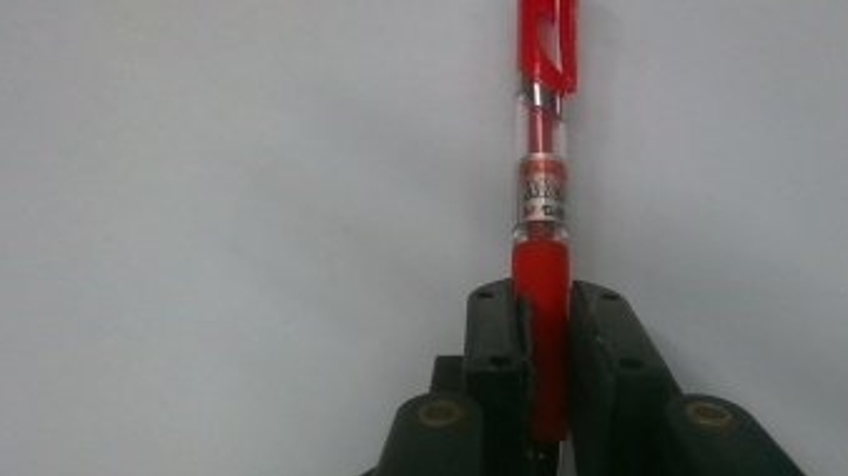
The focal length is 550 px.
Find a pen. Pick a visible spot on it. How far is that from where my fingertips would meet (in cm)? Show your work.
Where the fingertips would meet: pixel (531, 342), depth: about 11.2 cm
Pen: pixel (538, 254), depth: about 10.3 cm
Ahead = object depth - fingertip depth = 10.3 - 11.2 = -0.9 cm
Right of the fingertips: about 0.1 cm
Down from the fingertips: about -1.7 cm
Straight-line distance = sqrt(ahead^2 + right^2 + down^2) = sqrt((-0.9)^2 + 0.1^2 + (-1.7)^2) = 1.9 cm
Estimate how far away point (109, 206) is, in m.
0.134
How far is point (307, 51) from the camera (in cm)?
15.1
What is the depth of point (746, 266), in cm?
13.3
